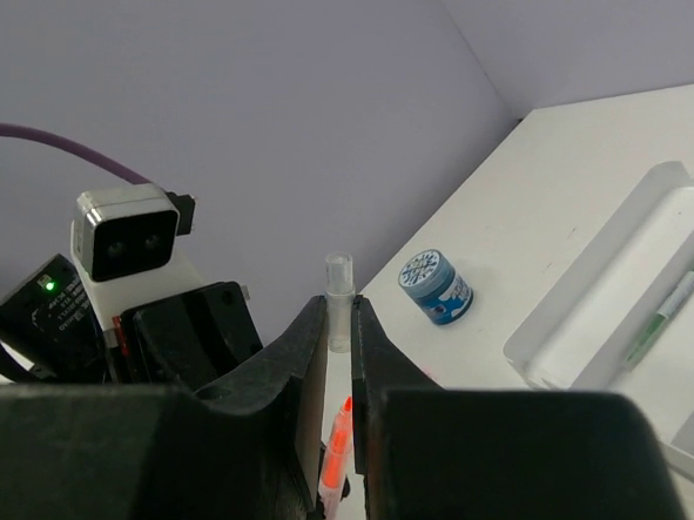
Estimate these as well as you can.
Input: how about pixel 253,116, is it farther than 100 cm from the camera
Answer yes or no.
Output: no
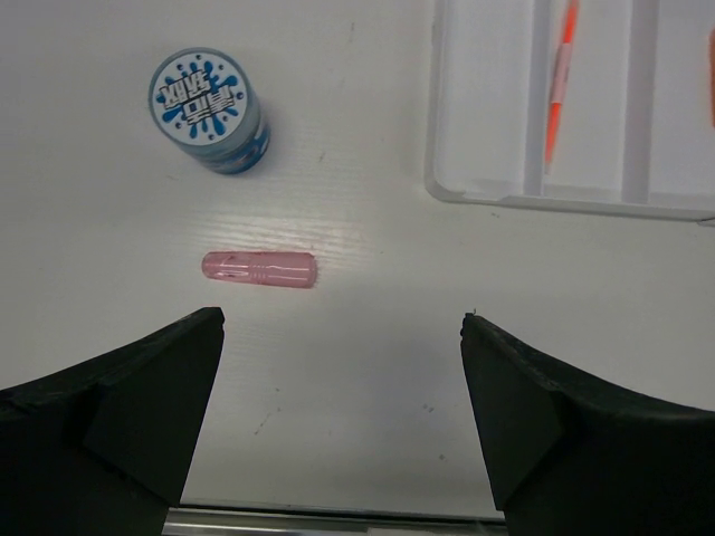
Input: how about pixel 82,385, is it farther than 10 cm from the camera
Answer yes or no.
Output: no
